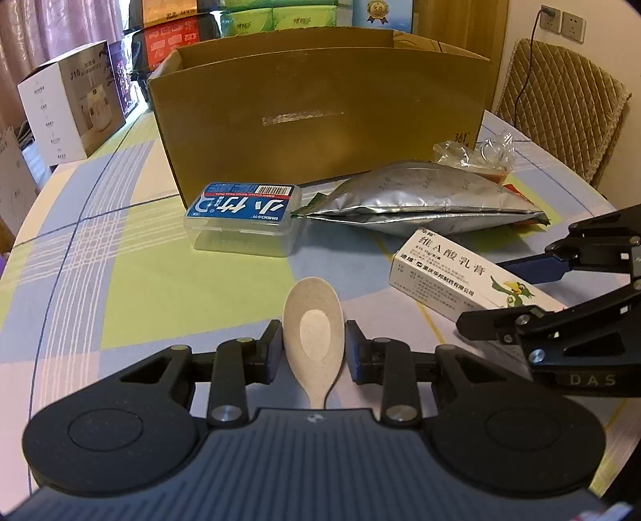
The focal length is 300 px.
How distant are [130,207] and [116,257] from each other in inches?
2.82

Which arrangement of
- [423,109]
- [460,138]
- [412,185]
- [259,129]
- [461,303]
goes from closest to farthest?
[461,303] < [412,185] < [259,129] < [423,109] < [460,138]

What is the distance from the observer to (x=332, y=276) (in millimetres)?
204

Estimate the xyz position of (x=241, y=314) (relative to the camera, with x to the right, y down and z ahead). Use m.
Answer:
(-0.048, 0.037, 0.183)

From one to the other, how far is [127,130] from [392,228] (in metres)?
0.490

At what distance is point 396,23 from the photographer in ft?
1.501

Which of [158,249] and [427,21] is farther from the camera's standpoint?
[427,21]

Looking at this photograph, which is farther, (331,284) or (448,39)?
(448,39)

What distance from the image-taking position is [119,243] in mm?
230

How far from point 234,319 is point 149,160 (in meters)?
0.279

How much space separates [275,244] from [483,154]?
208mm

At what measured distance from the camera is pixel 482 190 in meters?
0.192

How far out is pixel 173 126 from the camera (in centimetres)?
19.1

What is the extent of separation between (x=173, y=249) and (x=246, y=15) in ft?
1.703

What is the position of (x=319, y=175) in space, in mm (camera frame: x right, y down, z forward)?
(2, -75, 274)

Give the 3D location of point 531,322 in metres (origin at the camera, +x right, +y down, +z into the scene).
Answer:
(0.100, 0.031, 0.111)

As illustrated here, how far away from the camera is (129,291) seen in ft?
0.634

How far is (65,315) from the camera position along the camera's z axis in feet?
0.570

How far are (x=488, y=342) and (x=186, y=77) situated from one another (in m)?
0.268

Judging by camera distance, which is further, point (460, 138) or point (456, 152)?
point (460, 138)

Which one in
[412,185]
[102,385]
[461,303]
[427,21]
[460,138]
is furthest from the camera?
[427,21]

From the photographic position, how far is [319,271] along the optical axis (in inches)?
8.16

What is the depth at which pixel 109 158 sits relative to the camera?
35.0 centimetres
